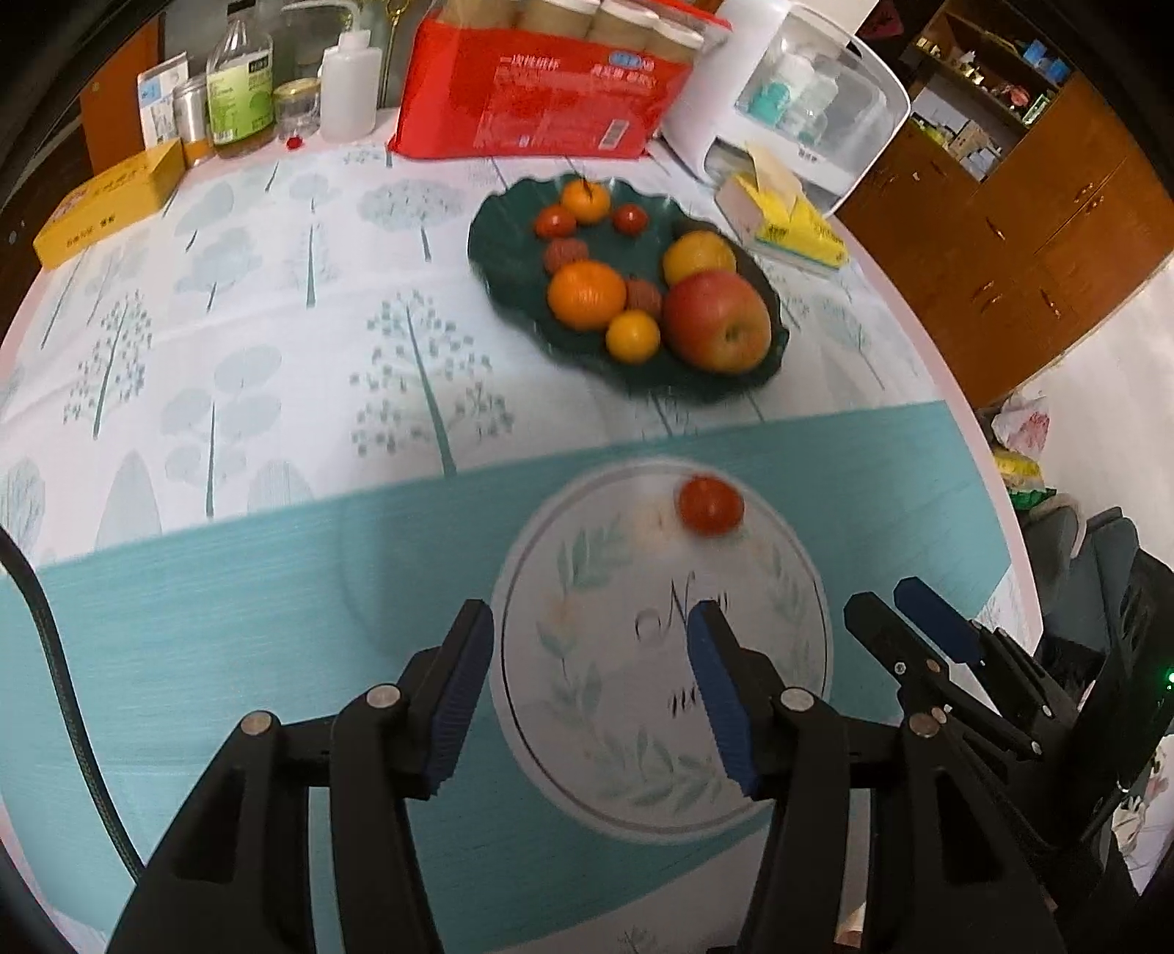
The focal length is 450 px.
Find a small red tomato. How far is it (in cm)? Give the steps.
Location: (711, 508)
Edge pixels: (710, 476), (710, 536)
Size in pixels = 536 - 476 = 60 px
Physical size ~ 3.1 cm
Depth = focal length * physical size / size in pixels = 450 * 3.1 / 60 = 23.2 cm
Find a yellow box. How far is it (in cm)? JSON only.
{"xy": [760, 216], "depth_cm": 36.5}
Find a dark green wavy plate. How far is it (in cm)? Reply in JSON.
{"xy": [503, 243], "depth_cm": 27.1}
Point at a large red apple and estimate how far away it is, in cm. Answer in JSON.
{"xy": [715, 319], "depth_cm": 24.2}
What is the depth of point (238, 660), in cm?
14.7
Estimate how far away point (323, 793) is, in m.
0.14
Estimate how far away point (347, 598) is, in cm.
17.6
